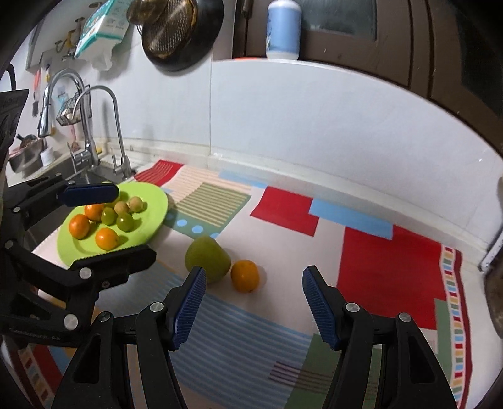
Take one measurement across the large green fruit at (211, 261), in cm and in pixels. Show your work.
True size ≈ 4.8 cm
Edges: (188, 247), (227, 271)
Size in the image = √((227 − 188)² + (271 − 247)²) = 46 px
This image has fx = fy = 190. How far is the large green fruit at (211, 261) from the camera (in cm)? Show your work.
Depth = focal length × true size ÷ size in the image = 190 × 4.8 ÷ 46 = 19.8 cm
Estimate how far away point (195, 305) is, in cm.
9.5
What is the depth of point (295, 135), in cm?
31.2
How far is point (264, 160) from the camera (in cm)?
36.1
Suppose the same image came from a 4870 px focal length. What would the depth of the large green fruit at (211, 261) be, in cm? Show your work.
Depth = focal length × true size ÷ size in the image = 4870 × 4.8 ÷ 46 = 508.2 cm
